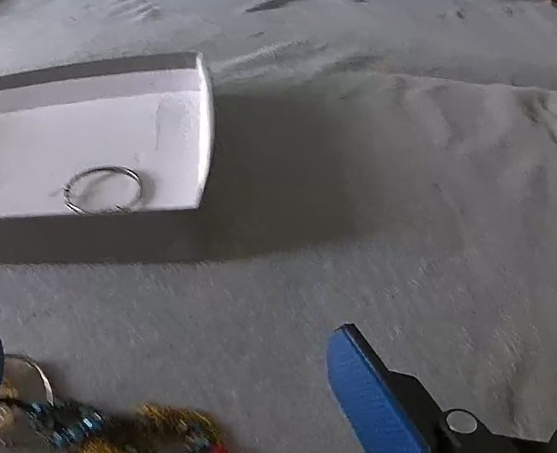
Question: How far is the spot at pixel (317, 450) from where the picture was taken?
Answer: 15.8 centimeters

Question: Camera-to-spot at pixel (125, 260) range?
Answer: 21.6 centimeters

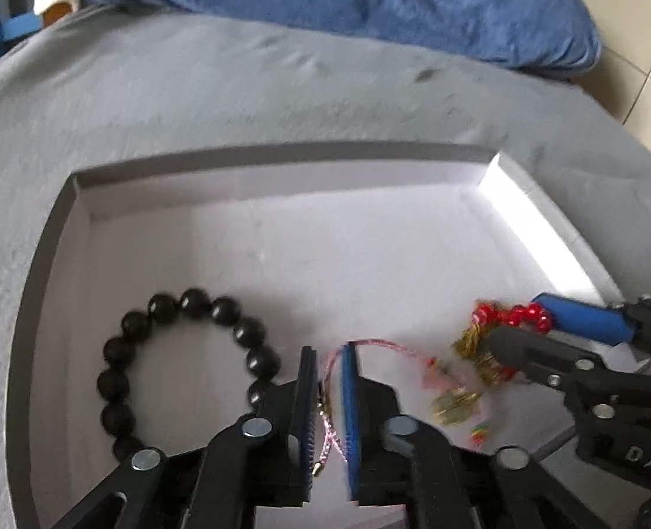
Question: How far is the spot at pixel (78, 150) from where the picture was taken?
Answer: 22.5 centimeters

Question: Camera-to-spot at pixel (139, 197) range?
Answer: 18.4 centimeters

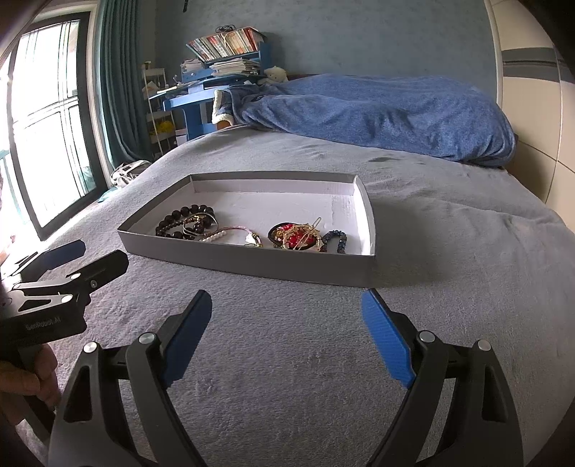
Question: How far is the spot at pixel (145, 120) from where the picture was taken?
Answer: 152.8 centimeters

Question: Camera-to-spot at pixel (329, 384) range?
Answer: 11.5 centimeters

